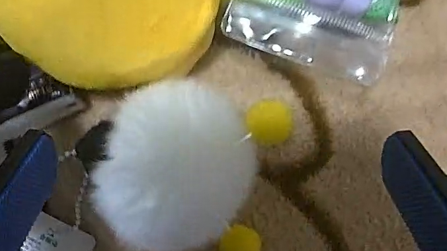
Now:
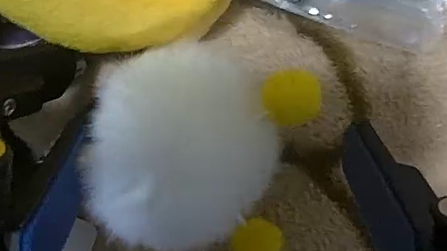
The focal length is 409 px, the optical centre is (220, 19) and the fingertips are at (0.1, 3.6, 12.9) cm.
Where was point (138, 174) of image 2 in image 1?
[145, 187]
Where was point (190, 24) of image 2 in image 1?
[179, 62]
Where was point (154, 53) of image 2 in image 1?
[151, 87]
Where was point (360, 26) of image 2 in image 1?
[316, 61]
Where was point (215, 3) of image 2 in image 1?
[199, 44]
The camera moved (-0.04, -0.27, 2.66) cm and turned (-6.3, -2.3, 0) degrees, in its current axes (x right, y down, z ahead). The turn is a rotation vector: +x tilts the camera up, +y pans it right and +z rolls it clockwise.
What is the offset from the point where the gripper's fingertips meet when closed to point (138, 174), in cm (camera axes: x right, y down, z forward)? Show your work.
Same point in image 1: (145, 187)
Lens distortion: too large to triangulate
Estimated depth ≈ 10.8 cm
Right of the camera ≈ -2.3 cm
Down from the camera ≈ 4.4 cm
From the fingertips = (right, down, depth) - fingertips = (-2.3, 4.4, 10.8) - (0.1, 3.6, 12.9) = (-2.4, 0.8, -2.1) cm
Between the fingers? maybe
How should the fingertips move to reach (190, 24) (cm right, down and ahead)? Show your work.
Same point in image 1: (179, 62)
Lens distortion: small
With the camera's turn undone = (179, 62) rotated by (6.3, 2.3, 0) degrees = (196, 17)
Disparity in y = 17 - 24 = -7 px, too small to triangulate
Estimated depth ≈ 11.9 cm
Right of the camera = (x - centre x) · depth / focal length = (190 - 220) · 11.9 / 409 = -0.9 cm
Down from the camera = (y - centre y) · depth / focal length = (24 - 19) · 11.9 / 409 = 0.1 cm
From the fingertips = (right, down, depth) - fingertips = (-0.9, 0.1, 11.9) - (0.1, 3.6, 12.9) = (-1.0, -3.5, -1.0) cm
Between the fingers? no
